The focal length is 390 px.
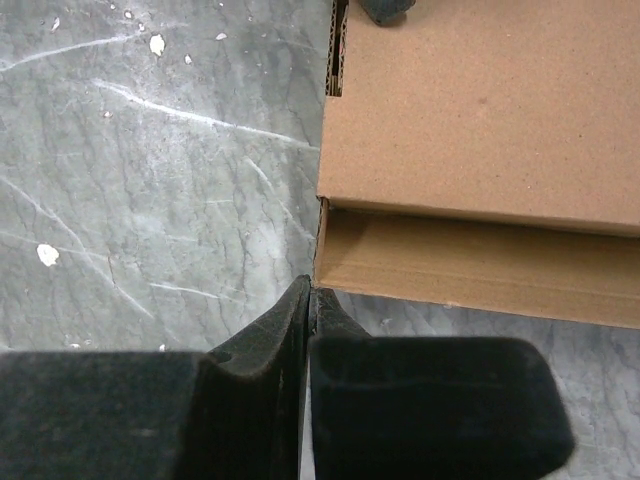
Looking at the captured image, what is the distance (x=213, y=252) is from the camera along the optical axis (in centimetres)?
17.5

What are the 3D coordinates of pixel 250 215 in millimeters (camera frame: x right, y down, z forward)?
(-34, -10, 174)

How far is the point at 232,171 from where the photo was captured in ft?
0.568

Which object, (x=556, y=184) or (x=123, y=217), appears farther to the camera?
(x=123, y=217)

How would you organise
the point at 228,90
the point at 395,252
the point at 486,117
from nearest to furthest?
the point at 486,117 < the point at 395,252 < the point at 228,90

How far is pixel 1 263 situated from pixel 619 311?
0.252 m

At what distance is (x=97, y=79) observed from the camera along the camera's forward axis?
17.4 cm

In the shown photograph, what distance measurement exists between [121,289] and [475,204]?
0.503ft

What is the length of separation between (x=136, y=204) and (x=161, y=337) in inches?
2.40

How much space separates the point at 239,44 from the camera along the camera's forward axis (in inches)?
6.73

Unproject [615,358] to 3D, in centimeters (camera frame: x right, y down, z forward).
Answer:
(12.7, 5.3, 17.1)

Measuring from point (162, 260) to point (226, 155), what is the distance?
5.5 centimetres

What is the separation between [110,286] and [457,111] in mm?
161

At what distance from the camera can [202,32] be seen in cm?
17.1

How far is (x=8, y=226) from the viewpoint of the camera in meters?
0.178

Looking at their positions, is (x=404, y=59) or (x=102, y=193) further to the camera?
(x=102, y=193)

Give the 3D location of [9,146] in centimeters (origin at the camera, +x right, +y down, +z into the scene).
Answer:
(-14.4, -4.1, 17.6)

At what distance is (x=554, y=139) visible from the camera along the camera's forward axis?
0.383 feet

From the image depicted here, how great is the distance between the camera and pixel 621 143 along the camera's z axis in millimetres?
116

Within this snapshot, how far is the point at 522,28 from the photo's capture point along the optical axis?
0.116 m

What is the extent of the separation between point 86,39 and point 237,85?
0.234 ft

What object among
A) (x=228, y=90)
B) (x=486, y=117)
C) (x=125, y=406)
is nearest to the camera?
(x=125, y=406)

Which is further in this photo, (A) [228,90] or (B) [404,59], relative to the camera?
(A) [228,90]
